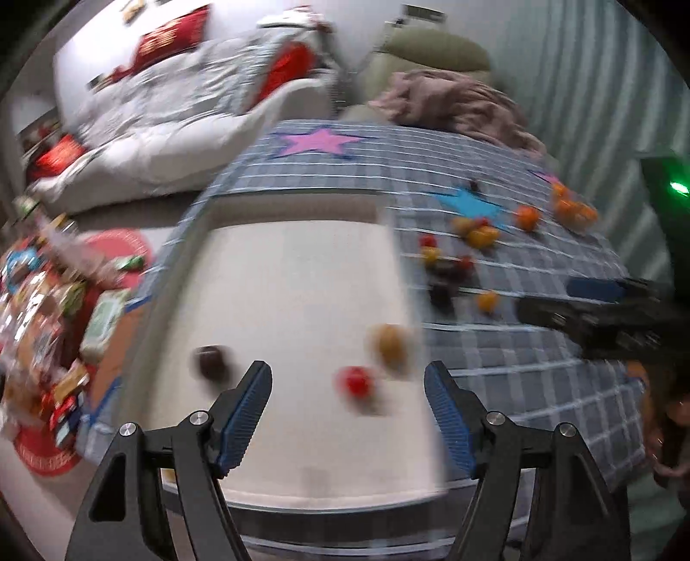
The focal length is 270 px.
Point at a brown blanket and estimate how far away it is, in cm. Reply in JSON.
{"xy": [453, 104], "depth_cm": 77.9}
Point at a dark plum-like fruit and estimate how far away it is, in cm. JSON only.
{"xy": [211, 361], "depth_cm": 15.8}
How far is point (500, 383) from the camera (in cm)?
18.1
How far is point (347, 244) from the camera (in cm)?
26.6
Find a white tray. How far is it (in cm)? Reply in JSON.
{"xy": [293, 281], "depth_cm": 23.3}
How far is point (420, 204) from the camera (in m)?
0.328
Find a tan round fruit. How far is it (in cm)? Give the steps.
Pixel: (390, 345)
Opposite edges: (375, 346), (406, 346)
Apparent size = 406 − 375 = 31 px
Physical size ≈ 2.2 cm
Depth = focal length × physical size ÷ apparent size = 270 × 2.2 ÷ 31 = 19.2 cm
